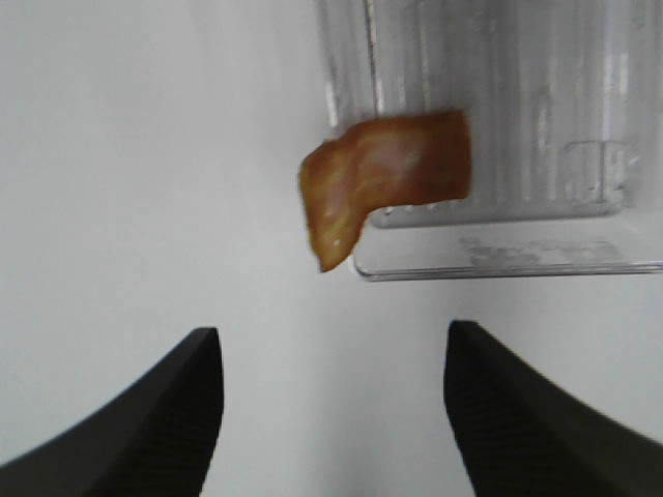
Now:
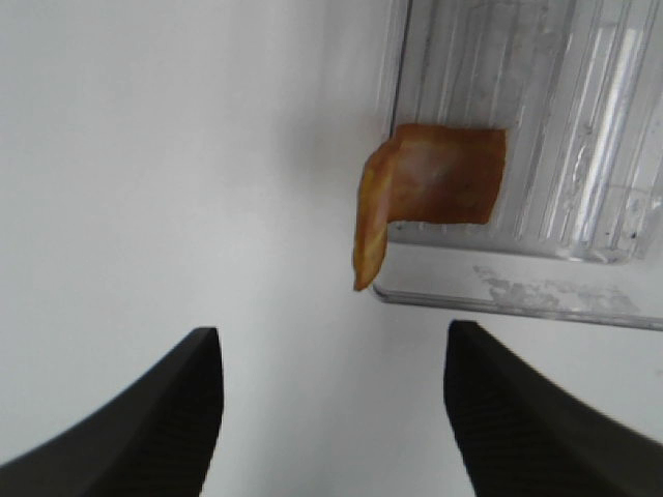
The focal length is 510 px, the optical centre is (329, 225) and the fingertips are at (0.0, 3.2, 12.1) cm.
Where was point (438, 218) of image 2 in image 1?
[420, 200]
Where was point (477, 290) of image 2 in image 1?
[459, 259]
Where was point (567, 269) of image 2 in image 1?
[556, 229]
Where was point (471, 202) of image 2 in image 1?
[447, 180]
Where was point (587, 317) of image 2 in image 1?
[567, 270]
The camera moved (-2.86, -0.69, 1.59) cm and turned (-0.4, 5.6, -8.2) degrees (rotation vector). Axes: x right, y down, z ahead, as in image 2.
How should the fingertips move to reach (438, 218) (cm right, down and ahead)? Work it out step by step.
In image 1: (420, 200)
Lens distortion: small
Corrected for the turn = (420, 200) rotated by (0.4, -5.6, 8.2) degrees = (372, 206)
Parallax in x = 372 - 438 = -66 px
Pixels from centre = 372 - 329 = 43 px
Depth = (focal length * move right - pixels from centre * move ahead) / parallax = (510 * (-2.86) - 43 * 1.59) / (-66) = (-1458.6 - 68.37) / (-66) = -1526.97 / (-66) = 23.1 cm
Right of the camera = (x - centre x) * depth / focal length = (438 - 329) * 23.1 / 510 = 4.9 cm
Down from the camera = (y - centre y) * depth / focal length = (218 - 225) * 23.1 / 510 = -0.3 cm
From the fingertips = (right, down, depth) - fingertips = (4.9, -0.3, 23.1) - (0.0, 3.2, 12.1) = (4.9, -3.5, 11.0) cm
Between the fingers? no
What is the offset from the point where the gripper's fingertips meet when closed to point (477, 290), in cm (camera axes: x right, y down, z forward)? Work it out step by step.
In image 1: (459, 259)
Lens distortion: small
Corrected for the turn = (459, 259) rotated by (0.4, -5.6, 8.2) degrees = (401, 269)
Parallax in x = 401 - 477 = -76 px
Pixels from centre = 401 - 329 = 72 px
Depth = (focal length * move right - pixels from centre * move ahead) / parallax = (510 * (-2.86) - 72 * 1.59) / (-76) = (-1458.6 - 114.48) / (-76) = -1573.08 / (-76) = 20.7 cm
Right of the camera = (x - centre x) * depth / focal length = (477 - 329) * 20.7 / 510 = 6.0 cm
Down from the camera = (y - centre y) * depth / focal length = (290 - 225) * 20.7 / 510 = 2.6 cm
From the fingertips = (right, down, depth) - fingertips = (6.0, 2.6, 20.7) - (0.0, 3.2, 12.1) = (6.0, -0.6, 8.6) cm
Between the fingers? no
